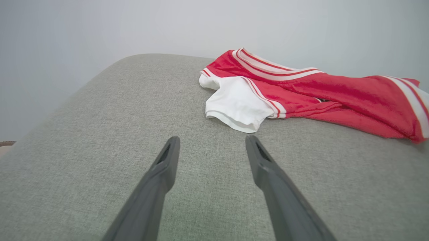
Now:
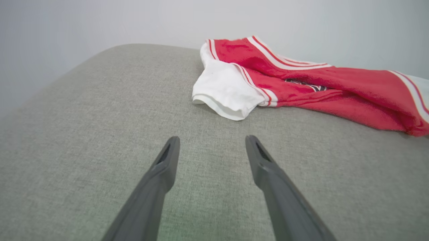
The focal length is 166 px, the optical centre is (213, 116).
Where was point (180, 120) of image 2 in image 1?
[196, 134]
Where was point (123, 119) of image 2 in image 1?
[144, 134]
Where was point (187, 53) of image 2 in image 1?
[197, 63]
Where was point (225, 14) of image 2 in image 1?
[232, 23]
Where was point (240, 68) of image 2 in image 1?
[248, 80]
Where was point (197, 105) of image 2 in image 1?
[211, 119]
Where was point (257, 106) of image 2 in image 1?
[267, 118]
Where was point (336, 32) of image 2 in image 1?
[343, 36]
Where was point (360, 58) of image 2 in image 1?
[367, 61]
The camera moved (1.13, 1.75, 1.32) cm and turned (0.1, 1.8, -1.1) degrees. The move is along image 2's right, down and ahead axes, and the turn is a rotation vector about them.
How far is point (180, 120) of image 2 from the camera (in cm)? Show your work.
Match in image 1: (196, 134)
Lens distortion: small
Corrected for the turn = (196, 134) rotated by (-0.1, -1.8, 1.1) degrees = (190, 134)
Parallax in y = 134 - 120 = 14 px
Pixels from centre = 134 - 116 = 18 px
Depth = (focal length * move down - pixels from centre * move ahead) / parallax = (166 * 1.75 - 18 * 1.32) / 14 = (290.5 - 23.76) / 14 = 266.74 / 14 = 19.1 cm
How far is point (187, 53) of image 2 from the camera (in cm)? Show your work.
Match in image 1: (197, 63)
Lens distortion: small
Corrected for the turn = (197, 63) rotated by (-0.1, -1.8, 1.1) degrees = (193, 63)
Parallax in y = 63 - 53 = 10 px
Pixels from centre = 63 - 116 = -53 px
Depth = (focal length * move down - pixels from centre * move ahead) / parallax = (166 * 1.75 - (-53) * 1.32) / 10 = (290.5 - (-69.96)) / 10 = 360.46 / 10 = 36.0 cm
